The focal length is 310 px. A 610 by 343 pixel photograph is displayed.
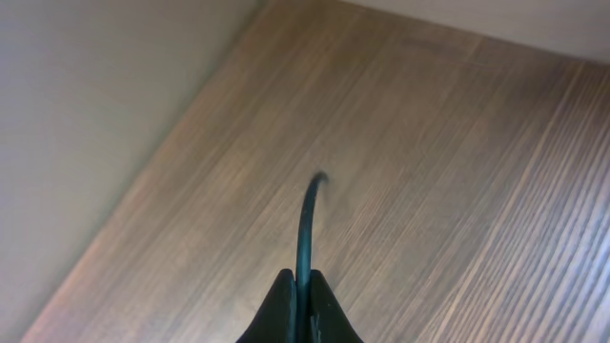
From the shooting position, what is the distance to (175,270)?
0.458 metres

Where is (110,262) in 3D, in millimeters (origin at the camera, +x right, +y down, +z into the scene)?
(-313, 150, 500)

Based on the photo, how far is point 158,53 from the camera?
0.485m

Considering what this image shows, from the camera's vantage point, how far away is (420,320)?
342 millimetres

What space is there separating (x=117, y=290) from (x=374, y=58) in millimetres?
537

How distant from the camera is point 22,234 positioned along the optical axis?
0.446 metres

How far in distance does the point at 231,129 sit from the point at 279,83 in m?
0.112

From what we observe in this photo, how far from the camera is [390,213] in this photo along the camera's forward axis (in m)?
0.391

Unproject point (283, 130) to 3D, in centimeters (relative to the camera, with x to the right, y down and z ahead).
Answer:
(-2.9, -6.3, 48.4)

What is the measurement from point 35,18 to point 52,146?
16.3 cm

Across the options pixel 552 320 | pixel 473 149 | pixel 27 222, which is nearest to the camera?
pixel 552 320

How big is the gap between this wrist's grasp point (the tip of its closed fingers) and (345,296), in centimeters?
30.8

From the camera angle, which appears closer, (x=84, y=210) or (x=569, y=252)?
(x=569, y=252)

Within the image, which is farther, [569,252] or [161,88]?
[161,88]

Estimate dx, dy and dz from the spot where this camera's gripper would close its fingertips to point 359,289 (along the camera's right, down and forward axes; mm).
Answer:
(70, 108, 277)

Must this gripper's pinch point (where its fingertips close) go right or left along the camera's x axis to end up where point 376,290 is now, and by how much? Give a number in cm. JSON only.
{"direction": "right", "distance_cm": 8.8}

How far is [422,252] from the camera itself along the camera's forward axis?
0.365 m

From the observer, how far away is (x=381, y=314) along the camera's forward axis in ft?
1.166

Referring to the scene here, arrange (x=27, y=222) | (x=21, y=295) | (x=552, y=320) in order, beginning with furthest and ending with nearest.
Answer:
(x=21, y=295), (x=27, y=222), (x=552, y=320)

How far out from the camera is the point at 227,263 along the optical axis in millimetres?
436

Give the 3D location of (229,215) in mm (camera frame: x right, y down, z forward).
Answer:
(-109, 67, 462)

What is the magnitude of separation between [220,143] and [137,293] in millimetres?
263

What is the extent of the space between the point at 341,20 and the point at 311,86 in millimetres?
134

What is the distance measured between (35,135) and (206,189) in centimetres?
23.0

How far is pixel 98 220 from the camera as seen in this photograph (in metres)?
0.531

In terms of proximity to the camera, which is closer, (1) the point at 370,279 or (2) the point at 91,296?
(1) the point at 370,279

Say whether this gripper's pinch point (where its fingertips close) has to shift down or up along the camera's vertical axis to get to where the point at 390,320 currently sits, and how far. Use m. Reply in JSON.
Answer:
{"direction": "down", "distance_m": 0.136}
